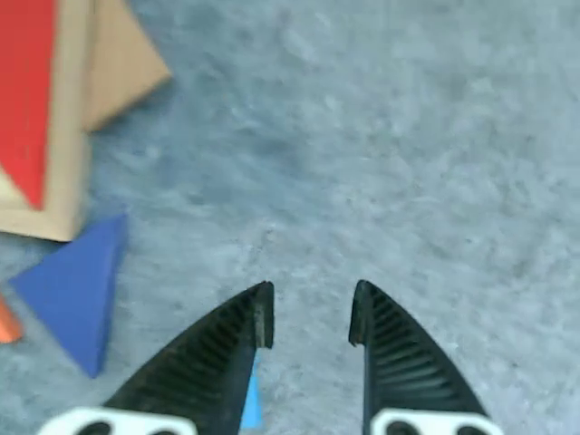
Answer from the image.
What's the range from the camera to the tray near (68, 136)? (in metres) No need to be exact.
0.13 m
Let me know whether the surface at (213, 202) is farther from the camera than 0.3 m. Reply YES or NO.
NO
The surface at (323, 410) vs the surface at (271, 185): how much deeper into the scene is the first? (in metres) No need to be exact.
0.02 m
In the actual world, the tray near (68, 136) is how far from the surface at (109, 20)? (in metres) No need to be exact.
0.04 m
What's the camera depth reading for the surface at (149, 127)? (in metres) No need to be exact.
0.14 m
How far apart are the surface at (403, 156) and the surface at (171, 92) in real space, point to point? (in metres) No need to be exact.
0.08 m
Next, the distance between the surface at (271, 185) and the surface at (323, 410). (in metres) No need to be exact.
0.09 m
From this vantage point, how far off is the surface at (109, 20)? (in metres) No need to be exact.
0.12 m
